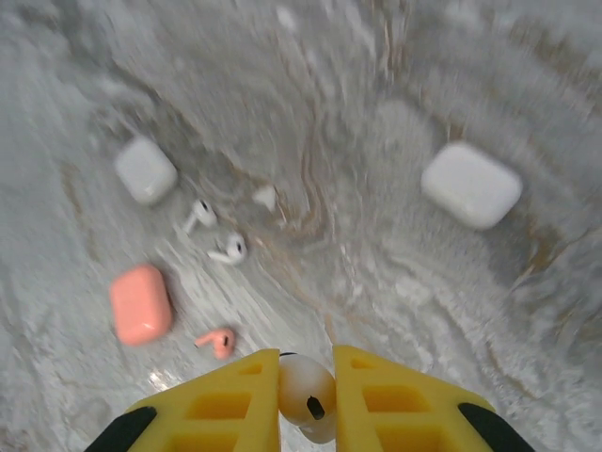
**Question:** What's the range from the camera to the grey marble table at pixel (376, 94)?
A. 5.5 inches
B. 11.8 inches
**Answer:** B

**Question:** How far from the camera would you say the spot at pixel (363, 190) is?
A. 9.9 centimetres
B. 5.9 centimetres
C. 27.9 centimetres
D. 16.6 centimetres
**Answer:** C

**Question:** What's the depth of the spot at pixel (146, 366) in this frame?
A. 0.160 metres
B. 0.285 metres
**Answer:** B

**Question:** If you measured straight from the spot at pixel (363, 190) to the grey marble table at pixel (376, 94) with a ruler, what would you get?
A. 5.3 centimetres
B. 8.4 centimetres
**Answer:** B

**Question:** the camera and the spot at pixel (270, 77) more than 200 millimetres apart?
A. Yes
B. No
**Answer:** A

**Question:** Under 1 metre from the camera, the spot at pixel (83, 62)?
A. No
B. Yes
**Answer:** B

